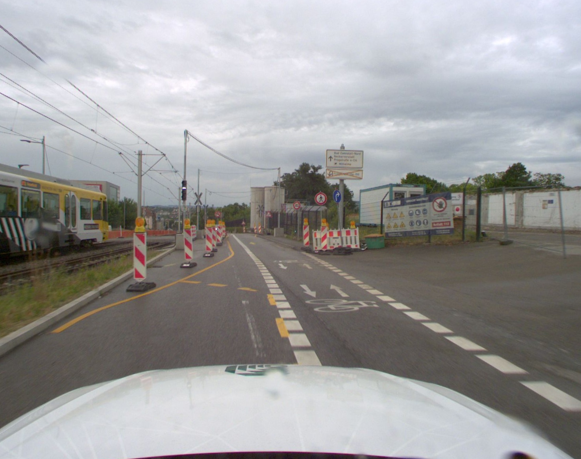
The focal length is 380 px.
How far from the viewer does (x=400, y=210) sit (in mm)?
18096

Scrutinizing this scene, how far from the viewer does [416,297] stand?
24.9 feet

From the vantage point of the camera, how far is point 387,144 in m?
18.8

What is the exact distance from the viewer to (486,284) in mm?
8930

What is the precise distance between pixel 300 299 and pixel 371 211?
23058mm

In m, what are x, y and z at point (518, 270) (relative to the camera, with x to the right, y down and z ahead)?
(5.48, 0.97, 9.97)

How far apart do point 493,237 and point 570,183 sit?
43.4 ft

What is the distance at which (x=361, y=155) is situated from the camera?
19386mm

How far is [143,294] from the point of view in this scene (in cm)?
787

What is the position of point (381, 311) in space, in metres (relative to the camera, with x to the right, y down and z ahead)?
(1.45, 1.31, 6.45)

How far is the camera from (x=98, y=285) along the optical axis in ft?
27.2

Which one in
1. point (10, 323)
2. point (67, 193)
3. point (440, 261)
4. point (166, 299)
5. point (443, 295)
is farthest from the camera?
point (67, 193)

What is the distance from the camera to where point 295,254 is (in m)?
17.3

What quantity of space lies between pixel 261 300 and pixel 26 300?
162 inches

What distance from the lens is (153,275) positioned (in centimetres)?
1015

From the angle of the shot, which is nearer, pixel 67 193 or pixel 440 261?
pixel 440 261

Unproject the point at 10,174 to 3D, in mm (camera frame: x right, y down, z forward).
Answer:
(-10595, -2022, 13319)

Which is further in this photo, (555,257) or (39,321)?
(555,257)

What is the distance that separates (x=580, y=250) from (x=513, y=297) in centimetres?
548

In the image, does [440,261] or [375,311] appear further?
[440,261]

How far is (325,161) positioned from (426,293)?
12.0m

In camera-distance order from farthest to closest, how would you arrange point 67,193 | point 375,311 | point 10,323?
point 67,193, point 375,311, point 10,323

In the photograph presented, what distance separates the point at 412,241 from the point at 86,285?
13788mm
